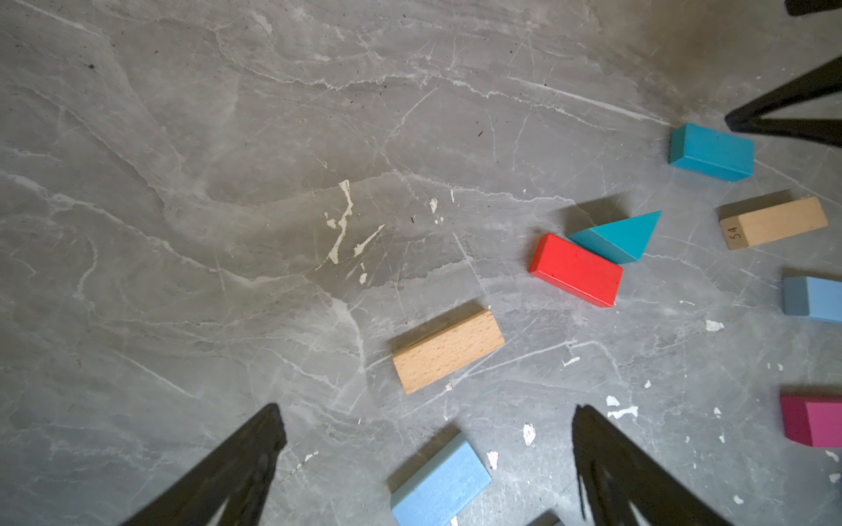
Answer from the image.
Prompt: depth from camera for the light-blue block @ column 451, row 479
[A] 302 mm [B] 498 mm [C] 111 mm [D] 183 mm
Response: [D] 183 mm

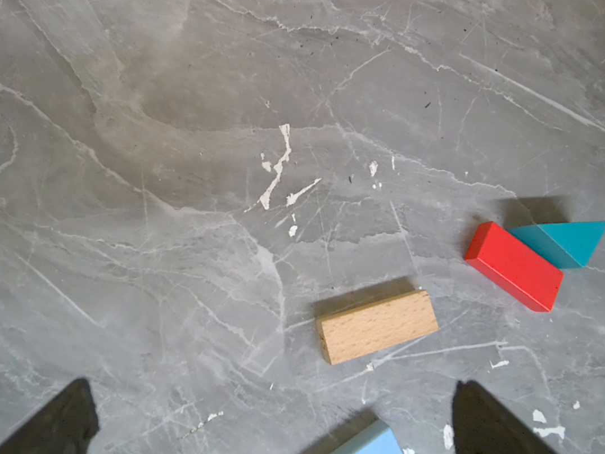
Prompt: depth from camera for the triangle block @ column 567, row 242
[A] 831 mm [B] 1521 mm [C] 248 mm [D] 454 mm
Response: [C] 248 mm

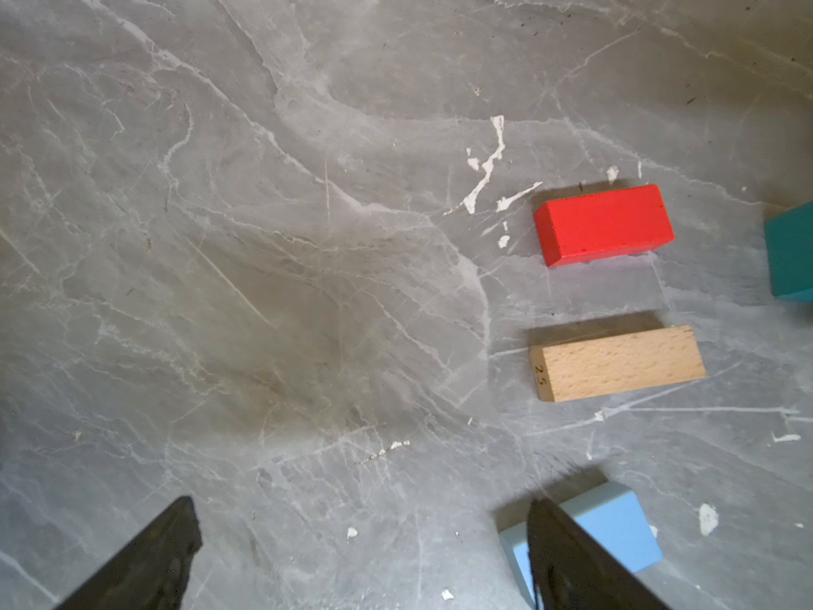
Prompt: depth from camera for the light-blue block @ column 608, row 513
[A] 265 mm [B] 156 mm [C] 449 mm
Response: [B] 156 mm

